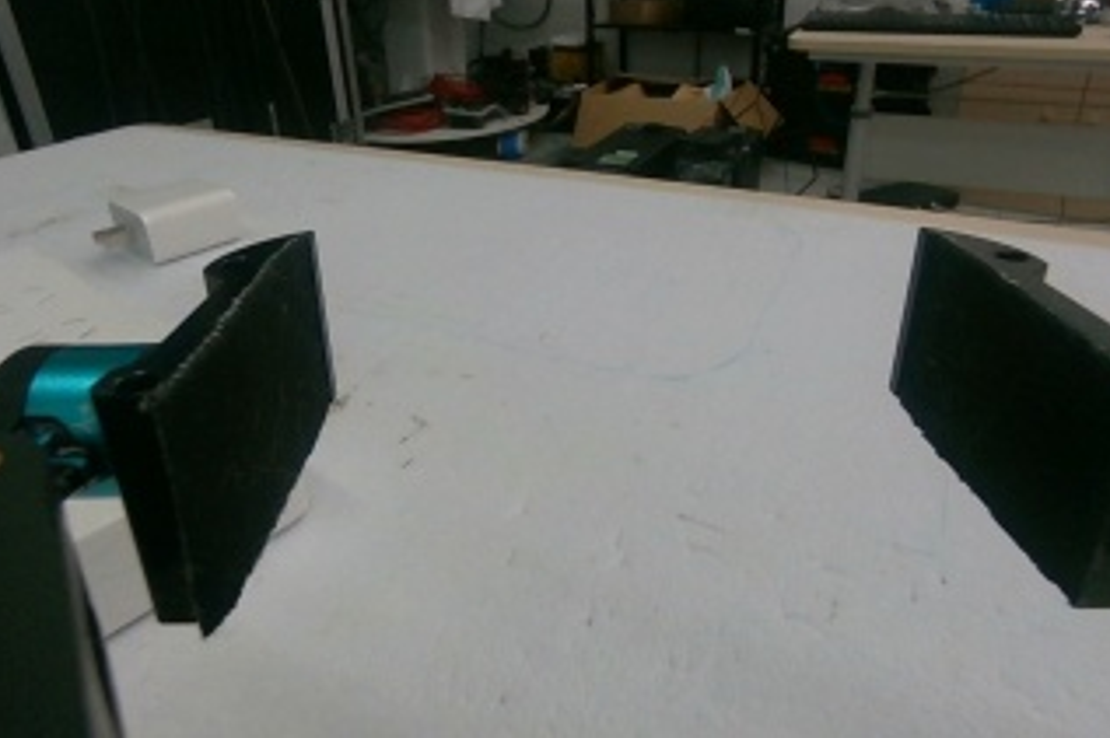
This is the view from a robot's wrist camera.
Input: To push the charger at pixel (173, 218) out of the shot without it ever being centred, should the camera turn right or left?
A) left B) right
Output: B) right
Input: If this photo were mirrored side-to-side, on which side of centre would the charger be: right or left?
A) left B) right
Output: B) right
